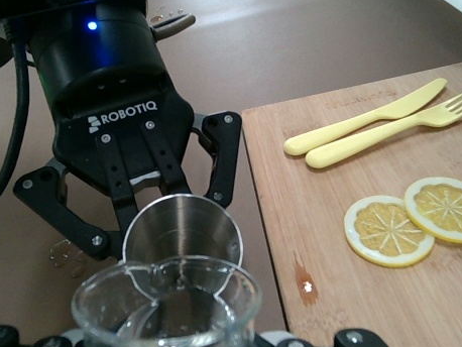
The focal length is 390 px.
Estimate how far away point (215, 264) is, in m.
0.15
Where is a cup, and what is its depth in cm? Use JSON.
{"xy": [163, 328], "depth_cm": 14.1}
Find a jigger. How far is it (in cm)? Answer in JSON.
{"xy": [183, 232], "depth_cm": 19.3}
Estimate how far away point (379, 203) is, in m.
0.29
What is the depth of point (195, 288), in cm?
14.7
